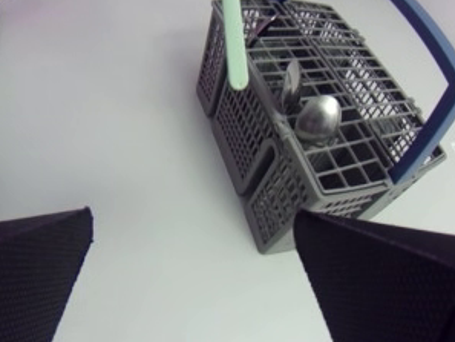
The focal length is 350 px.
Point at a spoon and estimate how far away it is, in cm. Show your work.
Position in the image: (319, 120)
Edges: (307, 142), (330, 97)
Size in pixels = sqrt((330 - 307)^2 + (142 - 97)^2) = 51 px
Physical size: about 3.3 cm
Distance from the camera = focal length * physical size / size in pixels = 350 * 3.3 / 51 = 22.6 cm
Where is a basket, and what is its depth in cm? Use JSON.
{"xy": [342, 177], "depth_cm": 21.3}
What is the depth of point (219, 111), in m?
0.347
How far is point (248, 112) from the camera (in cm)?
28.5
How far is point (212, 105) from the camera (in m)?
0.361
